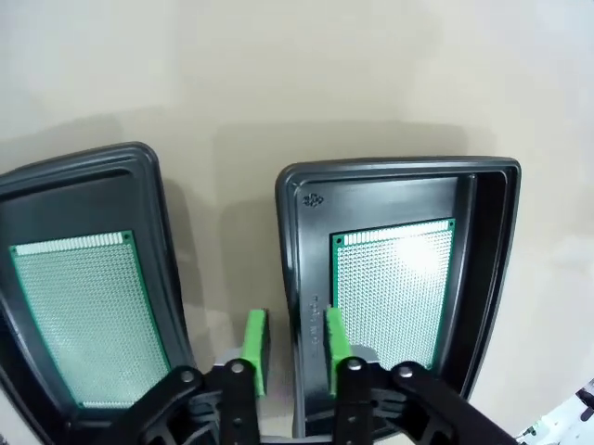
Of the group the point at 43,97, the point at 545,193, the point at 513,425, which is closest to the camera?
the point at 43,97

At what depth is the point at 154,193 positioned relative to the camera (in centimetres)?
11.9

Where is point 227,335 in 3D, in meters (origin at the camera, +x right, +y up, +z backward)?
(-0.039, -0.061, -0.179)

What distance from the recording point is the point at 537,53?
6.72 inches

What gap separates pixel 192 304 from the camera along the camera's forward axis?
0.17m

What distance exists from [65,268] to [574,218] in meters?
0.38

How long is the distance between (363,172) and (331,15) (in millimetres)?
83

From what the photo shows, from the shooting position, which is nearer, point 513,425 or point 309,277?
point 309,277

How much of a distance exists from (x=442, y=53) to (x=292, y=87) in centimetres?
8.9

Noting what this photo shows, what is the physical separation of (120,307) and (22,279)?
0.06 meters

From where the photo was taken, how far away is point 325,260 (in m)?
0.17

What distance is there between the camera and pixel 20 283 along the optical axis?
13.9 cm

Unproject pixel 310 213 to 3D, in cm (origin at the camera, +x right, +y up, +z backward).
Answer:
(0.6, 0.6, -16.1)

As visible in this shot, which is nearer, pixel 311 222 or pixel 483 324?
pixel 311 222

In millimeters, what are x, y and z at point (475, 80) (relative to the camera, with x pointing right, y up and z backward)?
(106, 87, -166)

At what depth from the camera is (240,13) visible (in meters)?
0.13

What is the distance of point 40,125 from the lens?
12.2 cm

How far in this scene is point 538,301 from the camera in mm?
246

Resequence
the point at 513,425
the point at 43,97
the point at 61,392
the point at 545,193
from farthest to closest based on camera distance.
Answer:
the point at 513,425, the point at 545,193, the point at 61,392, the point at 43,97

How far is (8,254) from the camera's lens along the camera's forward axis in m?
0.13

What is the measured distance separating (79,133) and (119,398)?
0.16 meters

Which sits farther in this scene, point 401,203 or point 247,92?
point 401,203

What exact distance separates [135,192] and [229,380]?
0.10 metres
